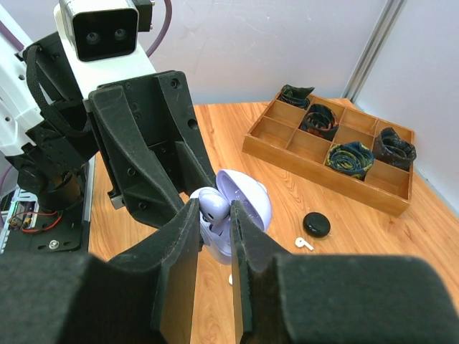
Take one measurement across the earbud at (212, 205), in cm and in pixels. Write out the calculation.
True size ≈ 2.2 cm
Opposite edges: (199, 192), (225, 218)
Size in pixels = √((225 − 199)² + (218 − 192)²) = 37 px
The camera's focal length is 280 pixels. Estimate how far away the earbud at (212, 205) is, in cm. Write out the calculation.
Distance = focal length × true size ÷ size in pixels = 280 × 2.2 ÷ 37 = 16.6 cm
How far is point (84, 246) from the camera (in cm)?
43.7
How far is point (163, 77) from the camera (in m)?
0.201
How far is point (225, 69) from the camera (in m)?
0.714
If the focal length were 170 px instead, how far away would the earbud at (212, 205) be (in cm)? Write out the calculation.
Distance = focal length × true size ÷ size in pixels = 170 × 2.2 ÷ 37 = 10.1 cm
